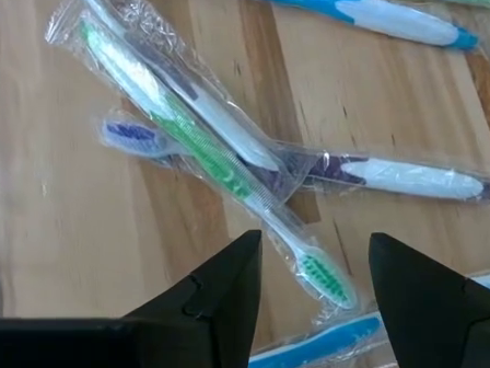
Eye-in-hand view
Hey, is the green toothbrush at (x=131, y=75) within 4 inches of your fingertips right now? No.
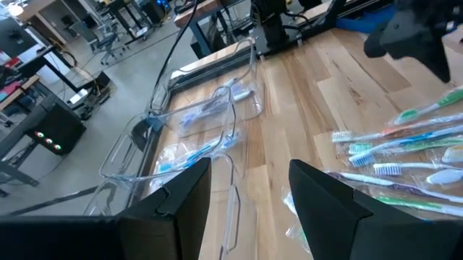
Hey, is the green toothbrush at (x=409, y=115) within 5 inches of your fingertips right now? No.
